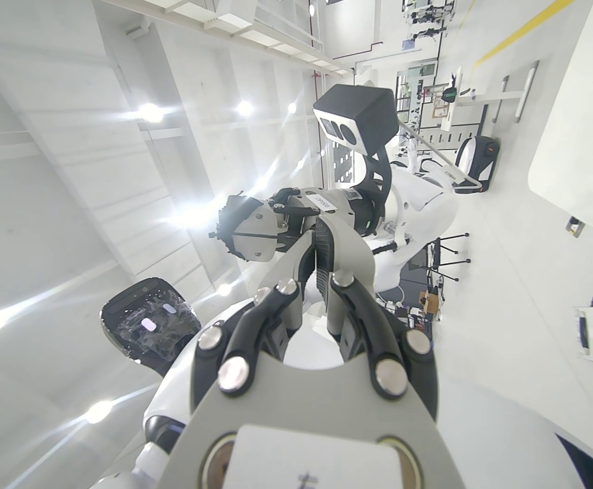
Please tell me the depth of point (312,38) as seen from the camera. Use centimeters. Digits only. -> 582.3
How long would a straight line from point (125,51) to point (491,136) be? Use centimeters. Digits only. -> 504.2
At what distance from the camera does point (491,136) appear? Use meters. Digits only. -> 2.494
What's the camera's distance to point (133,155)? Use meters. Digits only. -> 2.867
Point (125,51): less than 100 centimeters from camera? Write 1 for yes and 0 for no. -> 0
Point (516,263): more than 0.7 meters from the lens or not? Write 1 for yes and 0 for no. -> 1
